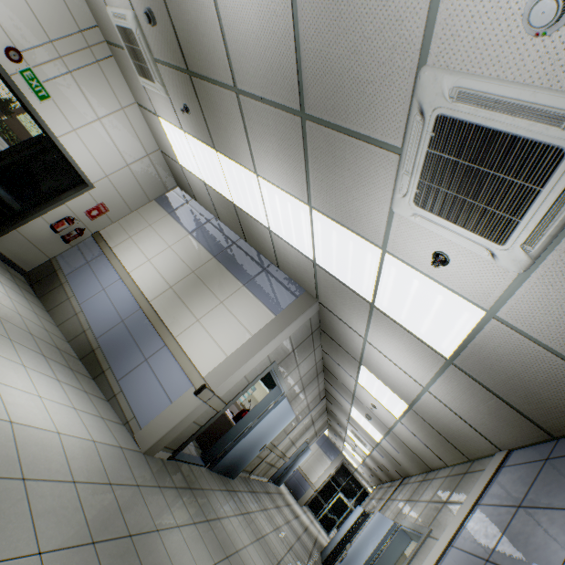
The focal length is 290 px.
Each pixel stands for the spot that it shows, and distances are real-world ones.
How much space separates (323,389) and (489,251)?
7820mm

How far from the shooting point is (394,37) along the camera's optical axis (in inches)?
63.2

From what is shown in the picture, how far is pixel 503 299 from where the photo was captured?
213 cm

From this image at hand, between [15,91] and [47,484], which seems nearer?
[47,484]

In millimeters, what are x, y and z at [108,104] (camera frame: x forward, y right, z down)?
(5608, -3355, -3434)

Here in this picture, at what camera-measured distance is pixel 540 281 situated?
1.82 meters

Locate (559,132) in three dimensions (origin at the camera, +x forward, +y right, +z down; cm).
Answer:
(129, 123, -67)

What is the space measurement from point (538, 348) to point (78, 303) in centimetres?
674

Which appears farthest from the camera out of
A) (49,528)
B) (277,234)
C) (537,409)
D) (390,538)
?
(390,538)

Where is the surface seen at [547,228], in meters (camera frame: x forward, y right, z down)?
(1.57, 1.43, -0.29)

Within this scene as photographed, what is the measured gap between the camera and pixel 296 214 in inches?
144

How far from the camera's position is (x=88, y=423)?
331 cm

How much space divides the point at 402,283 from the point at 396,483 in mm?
8573

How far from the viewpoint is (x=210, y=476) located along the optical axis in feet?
18.6

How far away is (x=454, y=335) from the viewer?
9.10 ft

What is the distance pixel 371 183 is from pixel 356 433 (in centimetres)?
879

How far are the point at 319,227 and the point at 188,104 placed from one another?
2.65 m

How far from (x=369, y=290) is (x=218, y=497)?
184 inches

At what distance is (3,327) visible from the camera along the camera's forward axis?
353 centimetres

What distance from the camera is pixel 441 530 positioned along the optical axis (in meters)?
3.35

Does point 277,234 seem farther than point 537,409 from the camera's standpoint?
Yes

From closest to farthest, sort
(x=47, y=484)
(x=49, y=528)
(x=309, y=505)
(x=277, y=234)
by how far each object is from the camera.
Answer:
(x=49, y=528) → (x=47, y=484) → (x=277, y=234) → (x=309, y=505)

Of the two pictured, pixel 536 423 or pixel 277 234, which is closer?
pixel 536 423
